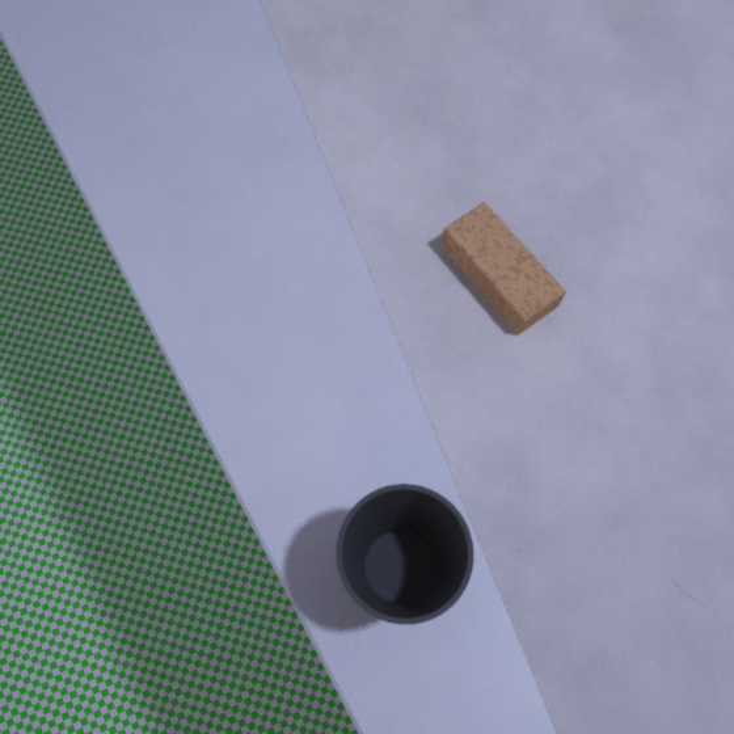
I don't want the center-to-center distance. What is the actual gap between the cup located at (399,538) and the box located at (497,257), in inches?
4 in
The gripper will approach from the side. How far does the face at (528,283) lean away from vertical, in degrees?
90°
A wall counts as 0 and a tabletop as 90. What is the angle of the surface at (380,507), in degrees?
8°
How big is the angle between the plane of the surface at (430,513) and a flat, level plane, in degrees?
81°
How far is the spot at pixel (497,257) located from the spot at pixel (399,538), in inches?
6 in
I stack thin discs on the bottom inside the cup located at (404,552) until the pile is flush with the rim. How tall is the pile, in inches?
2 in
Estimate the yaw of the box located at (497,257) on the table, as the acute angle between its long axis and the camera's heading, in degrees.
36°
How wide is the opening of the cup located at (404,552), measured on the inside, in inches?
2 in
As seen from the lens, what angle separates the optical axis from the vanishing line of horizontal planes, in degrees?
70°
